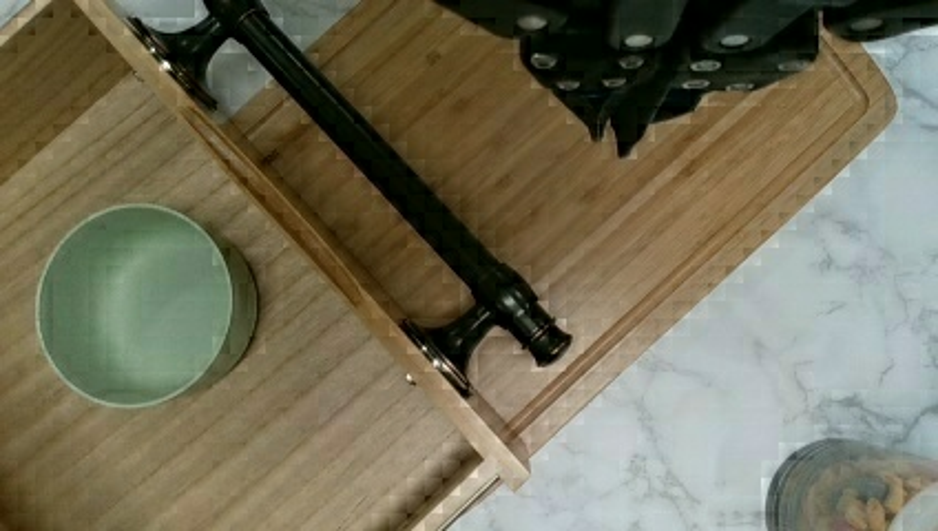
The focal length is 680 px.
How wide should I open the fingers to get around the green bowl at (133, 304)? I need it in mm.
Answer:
115 millimetres
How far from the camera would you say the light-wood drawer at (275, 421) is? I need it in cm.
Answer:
41.6 centimetres
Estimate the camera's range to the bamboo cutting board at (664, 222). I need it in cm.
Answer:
43.6 centimetres
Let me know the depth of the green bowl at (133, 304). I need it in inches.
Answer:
16.5 inches
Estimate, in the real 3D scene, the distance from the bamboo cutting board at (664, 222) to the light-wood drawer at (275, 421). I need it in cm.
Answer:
27.2 centimetres
